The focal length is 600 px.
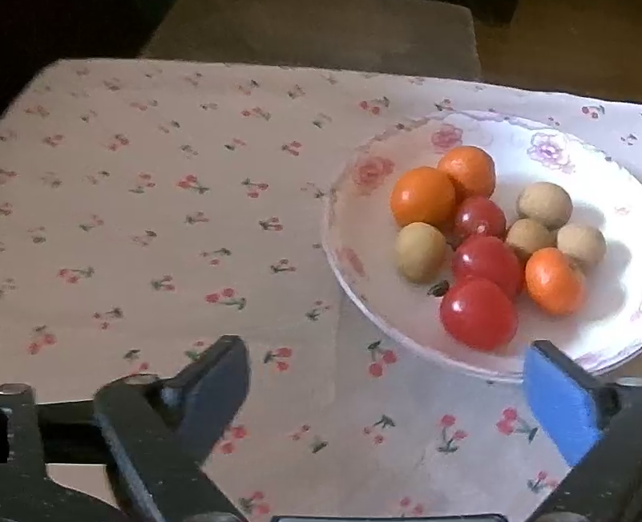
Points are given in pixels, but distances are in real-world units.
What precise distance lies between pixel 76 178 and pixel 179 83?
11.5cm

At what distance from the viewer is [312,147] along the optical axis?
1.234ft

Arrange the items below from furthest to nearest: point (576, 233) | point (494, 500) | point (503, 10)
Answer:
point (503, 10) → point (576, 233) → point (494, 500)

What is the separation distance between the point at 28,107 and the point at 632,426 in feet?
1.406

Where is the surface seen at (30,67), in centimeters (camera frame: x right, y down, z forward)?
(-25.6, -16.0, 45.9)

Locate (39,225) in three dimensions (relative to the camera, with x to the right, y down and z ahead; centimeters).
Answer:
(-16.1, -1.7, 31.6)

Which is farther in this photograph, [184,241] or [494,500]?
[184,241]

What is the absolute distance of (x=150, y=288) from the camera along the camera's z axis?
11.59 inches

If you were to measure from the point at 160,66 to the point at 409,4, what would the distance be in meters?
0.248

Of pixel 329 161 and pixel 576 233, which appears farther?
pixel 329 161

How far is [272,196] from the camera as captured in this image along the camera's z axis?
1.126 ft

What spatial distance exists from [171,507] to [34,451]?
2.4 centimetres

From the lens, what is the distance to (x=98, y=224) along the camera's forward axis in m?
0.320

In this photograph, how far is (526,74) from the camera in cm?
94.0

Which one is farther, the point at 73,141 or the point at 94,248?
the point at 73,141

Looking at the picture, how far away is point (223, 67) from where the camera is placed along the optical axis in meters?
0.429

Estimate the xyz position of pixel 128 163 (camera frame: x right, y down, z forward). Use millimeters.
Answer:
(-121, -59, 357)

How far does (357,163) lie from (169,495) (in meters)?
0.265

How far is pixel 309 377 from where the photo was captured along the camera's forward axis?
0.267 m

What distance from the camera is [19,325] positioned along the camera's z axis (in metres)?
0.271

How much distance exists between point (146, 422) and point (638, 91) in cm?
109.5

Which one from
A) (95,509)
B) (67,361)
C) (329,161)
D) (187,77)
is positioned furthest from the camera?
(187,77)

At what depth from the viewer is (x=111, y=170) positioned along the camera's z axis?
35.1 cm
